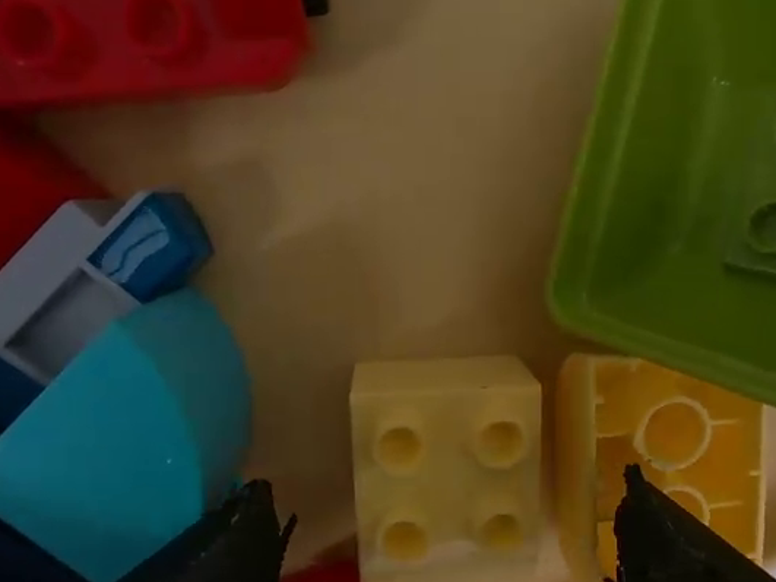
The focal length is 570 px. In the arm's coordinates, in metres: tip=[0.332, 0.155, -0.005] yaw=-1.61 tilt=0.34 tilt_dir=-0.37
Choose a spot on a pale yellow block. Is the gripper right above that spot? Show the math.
Pale yellow block: at (444, 429)
Spot straight below the gripper: (441, 499)
Offset right in the image ≈ 0.000 m
Offset up in the image ≈ 0.013 m
Image right, in the arm's axes = (cos(yaw), sin(yaw)) = (cos(-1.61), sin(-1.61)) = (-0.039, -0.999)
Image up, in the arm's axes = (-sin(yaw), cos(yaw)) = (0.999, -0.039)
Move = offset right · image right + offset up · image up = 0.000 · (-0.039, -0.999) + 0.013 · (0.999, -0.039) = (0.013, -0.001) m
New position = tip + move = (0.332, 0.155) + (0.013, -0.001) = (0.345, 0.154) m
Distance to move = √(0.013² + (-0.001)²) = 0.013 m
Lined up (within 0.02 m)? 0.013 < 0.02, so yes
